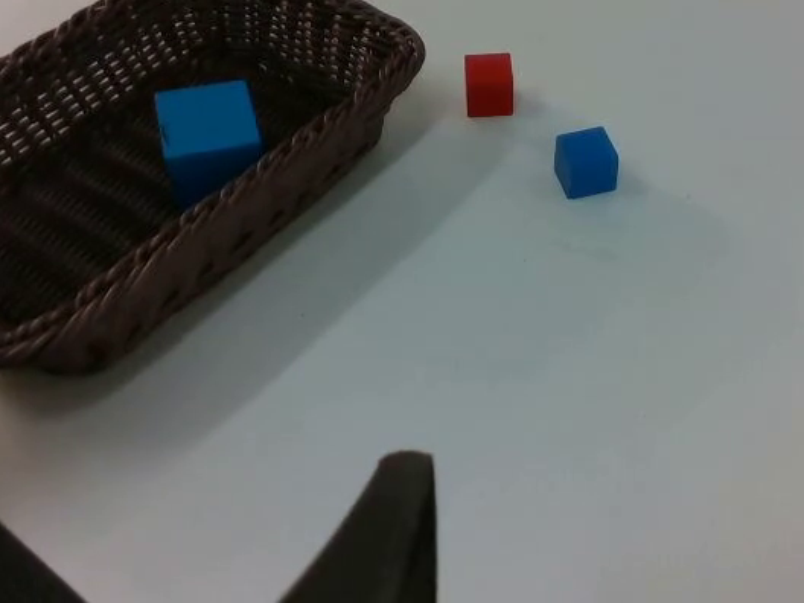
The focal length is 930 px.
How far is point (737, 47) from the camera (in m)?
0.632
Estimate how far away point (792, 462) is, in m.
0.424
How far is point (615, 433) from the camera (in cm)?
43.4
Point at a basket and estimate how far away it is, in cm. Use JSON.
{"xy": [98, 256], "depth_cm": 50.2}
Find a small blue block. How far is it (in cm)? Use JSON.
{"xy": [585, 162], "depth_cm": 52.0}
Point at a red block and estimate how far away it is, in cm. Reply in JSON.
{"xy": [491, 92], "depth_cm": 57.3}
